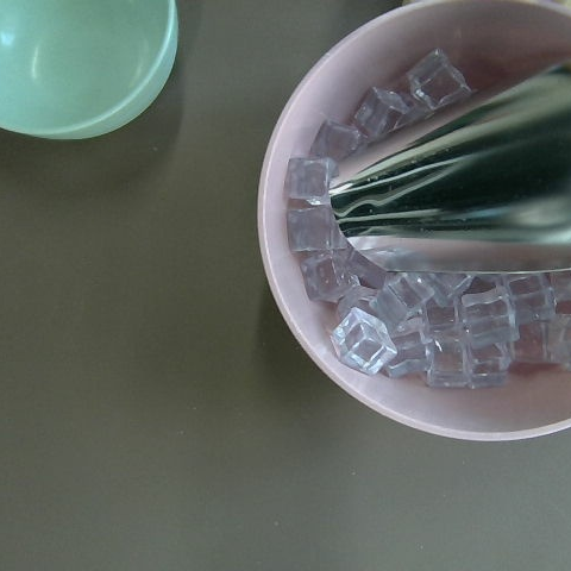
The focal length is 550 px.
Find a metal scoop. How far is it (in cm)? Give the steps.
Position in the image: (544, 173)
Opposite edges: (500, 88), (567, 268)
Apparent size = sqrt((567 - 500)**2 + (268 - 88)**2) = 192 px
Physical size ~ 8.6 cm
Distance = focal length * physical size / apparent size = 550 * 8.6 / 192 = 24.6 cm
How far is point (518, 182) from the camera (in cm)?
23.7
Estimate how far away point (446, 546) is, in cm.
32.5
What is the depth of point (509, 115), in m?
0.240
